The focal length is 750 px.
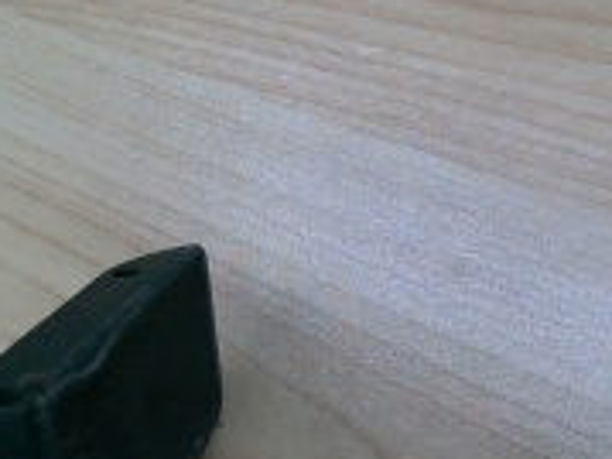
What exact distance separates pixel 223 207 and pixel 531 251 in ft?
0.156

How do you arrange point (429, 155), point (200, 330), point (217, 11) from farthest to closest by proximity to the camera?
point (217, 11) > point (429, 155) > point (200, 330)

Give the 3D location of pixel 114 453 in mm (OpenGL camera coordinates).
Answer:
(-17, -21, -73)

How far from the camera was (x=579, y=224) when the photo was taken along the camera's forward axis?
0.106 m

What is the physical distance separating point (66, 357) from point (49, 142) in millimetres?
70

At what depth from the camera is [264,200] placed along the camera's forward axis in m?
0.119

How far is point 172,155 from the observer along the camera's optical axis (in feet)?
0.414

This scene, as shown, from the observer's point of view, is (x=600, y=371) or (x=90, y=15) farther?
(x=90, y=15)

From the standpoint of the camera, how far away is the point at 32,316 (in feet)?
0.382

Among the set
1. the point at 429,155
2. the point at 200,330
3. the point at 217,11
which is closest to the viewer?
the point at 200,330

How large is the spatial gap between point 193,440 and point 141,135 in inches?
2.24

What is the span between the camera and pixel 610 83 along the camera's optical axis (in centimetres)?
11.8

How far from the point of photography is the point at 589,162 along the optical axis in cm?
11.1

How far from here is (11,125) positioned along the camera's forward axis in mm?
135

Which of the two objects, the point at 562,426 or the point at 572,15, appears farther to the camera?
the point at 572,15

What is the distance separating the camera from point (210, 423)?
10.0cm

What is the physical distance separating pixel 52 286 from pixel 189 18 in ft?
0.175

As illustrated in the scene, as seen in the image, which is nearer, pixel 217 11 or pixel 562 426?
pixel 562 426

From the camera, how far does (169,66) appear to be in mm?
135

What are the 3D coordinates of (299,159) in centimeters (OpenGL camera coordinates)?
(0.0, 1.1, -12.1)

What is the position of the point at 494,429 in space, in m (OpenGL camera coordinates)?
(0.025, -0.026, -0.095)

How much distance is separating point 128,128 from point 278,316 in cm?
4.3

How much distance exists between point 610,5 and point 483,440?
8.1cm
